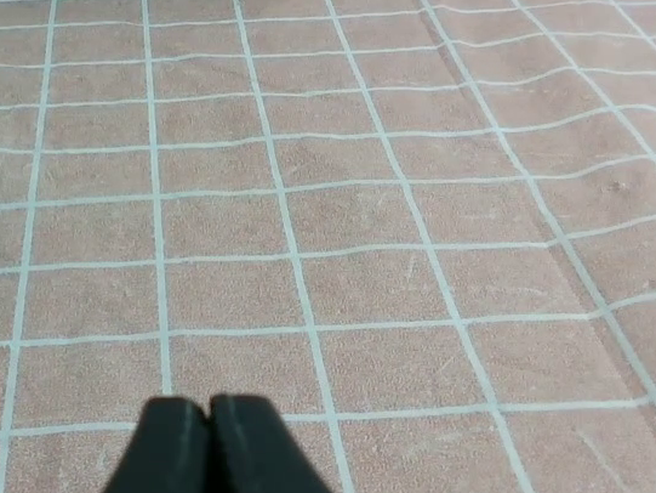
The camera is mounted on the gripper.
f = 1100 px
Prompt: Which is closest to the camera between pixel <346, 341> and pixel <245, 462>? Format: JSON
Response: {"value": "pixel <245, 462>"}

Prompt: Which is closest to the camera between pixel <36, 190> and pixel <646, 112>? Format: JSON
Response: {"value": "pixel <36, 190>"}

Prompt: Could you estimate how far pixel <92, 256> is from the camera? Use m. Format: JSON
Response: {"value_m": 0.387}

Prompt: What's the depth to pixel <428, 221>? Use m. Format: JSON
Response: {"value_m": 0.417}

